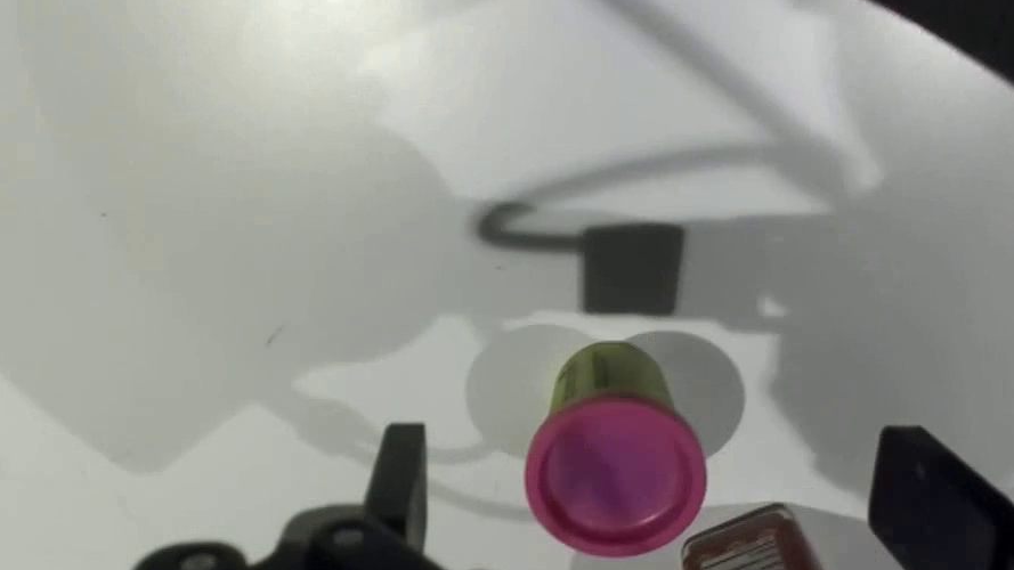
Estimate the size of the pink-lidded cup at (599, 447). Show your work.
True span ≈ 6.0 cm
Edge pixels: (559, 373), (656, 550)
Span in the image = √((656 − 559)² + (550 − 373)²) = 202 px
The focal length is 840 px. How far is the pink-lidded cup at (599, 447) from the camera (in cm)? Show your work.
Distance = focal length × true span ÷ span in the image = 840 × 6.0 ÷ 202 = 25.0 cm
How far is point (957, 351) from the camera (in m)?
0.265
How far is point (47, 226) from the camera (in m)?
0.279
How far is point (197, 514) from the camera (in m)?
0.321
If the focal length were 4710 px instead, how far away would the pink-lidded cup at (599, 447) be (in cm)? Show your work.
Distance = focal length × true span ÷ span in the image = 4710 × 6.0 ÷ 202 = 139.9 cm
